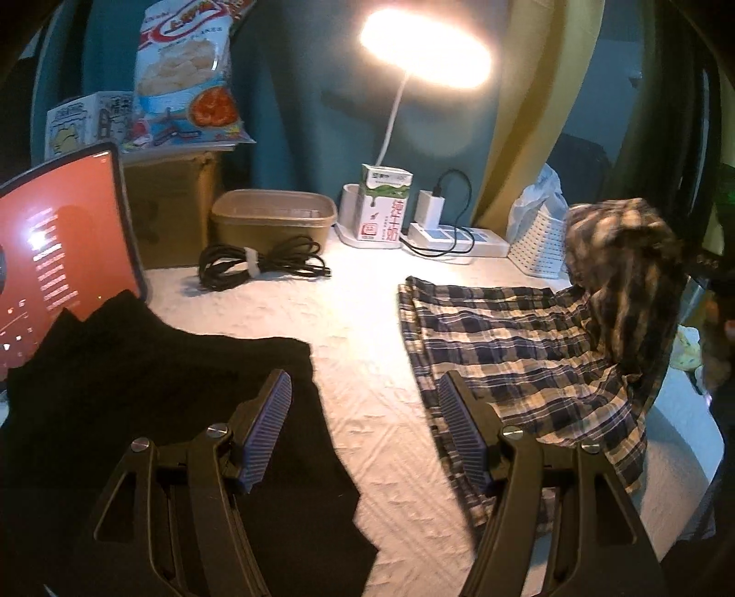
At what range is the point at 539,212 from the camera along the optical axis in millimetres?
385

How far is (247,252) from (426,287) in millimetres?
203

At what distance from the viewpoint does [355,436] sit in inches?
7.07

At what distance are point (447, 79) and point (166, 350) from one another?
16.71 inches

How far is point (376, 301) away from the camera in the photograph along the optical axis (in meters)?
0.307

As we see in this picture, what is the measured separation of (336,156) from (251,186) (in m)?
0.153

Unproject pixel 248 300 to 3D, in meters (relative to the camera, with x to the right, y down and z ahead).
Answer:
(-0.118, -0.003, 0.269)

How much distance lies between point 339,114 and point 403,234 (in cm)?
21.9

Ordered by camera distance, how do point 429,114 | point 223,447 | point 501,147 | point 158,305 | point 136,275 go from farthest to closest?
1. point 501,147
2. point 429,114
3. point 158,305
4. point 136,275
5. point 223,447

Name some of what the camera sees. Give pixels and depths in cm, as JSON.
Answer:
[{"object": "milk carton", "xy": [383, 206], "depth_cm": 37.6}, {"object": "power strip", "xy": [459, 239], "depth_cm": 43.4}, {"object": "plaid pants", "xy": [514, 348], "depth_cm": 25.8}, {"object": "white perforated basket", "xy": [540, 243], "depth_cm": 39.8}, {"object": "black garment", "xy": [152, 391], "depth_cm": 14.2}]

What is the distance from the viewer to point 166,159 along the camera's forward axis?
0.216 m

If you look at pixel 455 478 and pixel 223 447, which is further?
pixel 455 478

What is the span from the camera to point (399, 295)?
1.018 feet

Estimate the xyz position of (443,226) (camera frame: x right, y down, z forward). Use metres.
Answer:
(0.135, -0.133, 0.467)

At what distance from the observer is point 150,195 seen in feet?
0.735

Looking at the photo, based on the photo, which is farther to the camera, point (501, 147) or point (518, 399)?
point (501, 147)

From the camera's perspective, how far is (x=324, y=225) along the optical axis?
33.0cm

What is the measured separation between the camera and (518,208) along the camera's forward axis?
42.0cm
